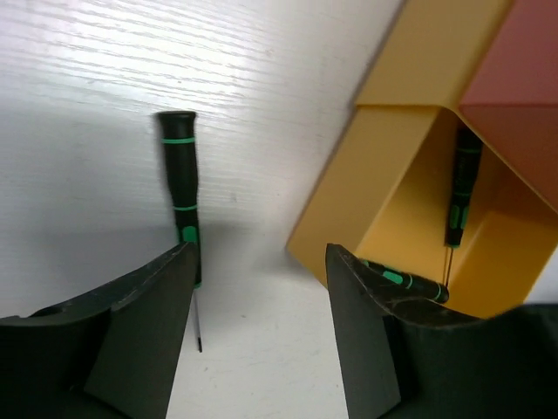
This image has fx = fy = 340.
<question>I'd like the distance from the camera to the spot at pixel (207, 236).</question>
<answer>7.9 inches</answer>
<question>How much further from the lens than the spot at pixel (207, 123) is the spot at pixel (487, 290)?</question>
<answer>3.9 inches</answer>
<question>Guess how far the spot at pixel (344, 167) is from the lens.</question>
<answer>8.0 inches</answer>
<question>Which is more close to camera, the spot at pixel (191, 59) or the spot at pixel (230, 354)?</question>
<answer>the spot at pixel (191, 59)</answer>
